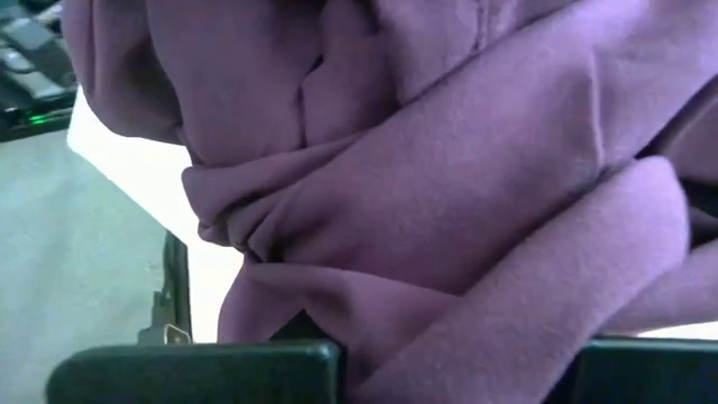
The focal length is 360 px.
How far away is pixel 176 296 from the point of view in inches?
16.30

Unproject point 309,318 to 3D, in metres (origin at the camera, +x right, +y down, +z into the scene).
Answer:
(-0.011, 0.021, 0.067)

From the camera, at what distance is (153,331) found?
0.340 m

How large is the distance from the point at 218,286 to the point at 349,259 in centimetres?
39.2

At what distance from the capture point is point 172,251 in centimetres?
44.8

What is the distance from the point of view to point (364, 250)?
72 mm

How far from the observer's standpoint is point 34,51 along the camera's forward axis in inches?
11.75

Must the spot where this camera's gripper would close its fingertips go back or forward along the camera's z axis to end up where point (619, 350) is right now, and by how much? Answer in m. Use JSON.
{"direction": "back", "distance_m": 0.073}

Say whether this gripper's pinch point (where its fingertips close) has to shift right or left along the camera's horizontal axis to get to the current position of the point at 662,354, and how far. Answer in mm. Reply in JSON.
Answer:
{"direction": "right", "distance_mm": 19}

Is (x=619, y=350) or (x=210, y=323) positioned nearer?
(x=619, y=350)

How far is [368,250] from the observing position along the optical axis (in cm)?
7.2

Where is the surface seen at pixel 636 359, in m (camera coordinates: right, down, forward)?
(0.027, 0.016, 0.037)

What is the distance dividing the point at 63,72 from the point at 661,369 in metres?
0.437

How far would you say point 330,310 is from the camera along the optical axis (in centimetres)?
6.9

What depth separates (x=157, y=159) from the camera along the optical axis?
24.6 centimetres

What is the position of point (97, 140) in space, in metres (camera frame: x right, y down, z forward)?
(-0.173, -0.041, 0.232)

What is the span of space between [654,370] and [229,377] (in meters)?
0.043

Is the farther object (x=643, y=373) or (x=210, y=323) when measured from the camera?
(x=210, y=323)

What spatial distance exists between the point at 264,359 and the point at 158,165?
257 mm

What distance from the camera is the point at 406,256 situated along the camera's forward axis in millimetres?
71

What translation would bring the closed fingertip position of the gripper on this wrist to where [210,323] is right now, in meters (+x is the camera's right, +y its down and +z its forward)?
(-0.179, 0.110, 0.283)

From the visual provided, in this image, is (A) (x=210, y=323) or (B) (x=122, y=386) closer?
(B) (x=122, y=386)

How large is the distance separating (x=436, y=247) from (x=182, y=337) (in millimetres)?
357

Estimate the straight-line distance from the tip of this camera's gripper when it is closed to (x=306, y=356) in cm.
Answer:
7.6
